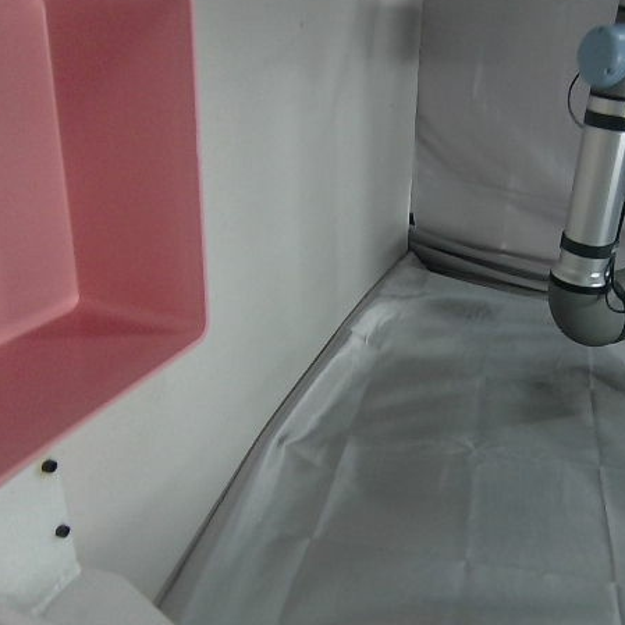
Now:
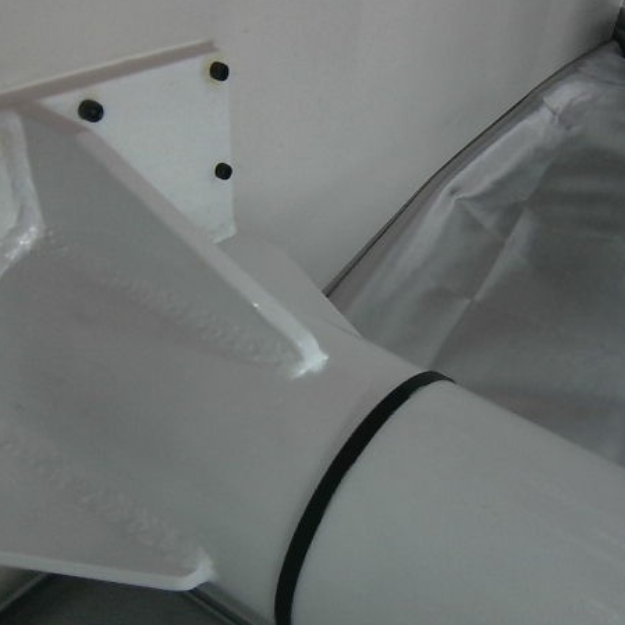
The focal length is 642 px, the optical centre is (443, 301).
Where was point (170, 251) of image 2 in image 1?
out of view
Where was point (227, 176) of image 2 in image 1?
[66, 533]
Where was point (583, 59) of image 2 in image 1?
[384, 280]
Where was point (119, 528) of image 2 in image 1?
out of view
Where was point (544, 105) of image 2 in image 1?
[354, 334]
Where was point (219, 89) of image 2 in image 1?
[51, 477]
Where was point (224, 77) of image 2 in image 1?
[54, 468]
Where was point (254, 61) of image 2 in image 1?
[79, 438]
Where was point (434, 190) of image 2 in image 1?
[265, 443]
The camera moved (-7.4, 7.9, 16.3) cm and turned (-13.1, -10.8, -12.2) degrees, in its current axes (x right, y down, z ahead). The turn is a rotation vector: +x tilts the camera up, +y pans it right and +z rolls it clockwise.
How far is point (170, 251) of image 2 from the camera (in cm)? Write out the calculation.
In image 1: out of view, so can't triangulate
Depth ≈ 25.2 cm
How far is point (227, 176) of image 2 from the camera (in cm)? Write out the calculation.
In image 1: (66, 533)
Lens distortion: small
With the camera's turn undone = (66, 533) rotated by (13.1, 10.8, 12.2) degrees = (205, 304)
Disparity in y = 304 - 176 = 128 px
Pixels from centre = 304 - 301 = 3 px
Depth = (focal length × move down - pixels from centre × move ahead) / disparity = (642 × 7.9 - 3 × 16.3) / 128 = (5071.8 - 48.9) / 128 = 5022.9 / 128 = 39.2 cm
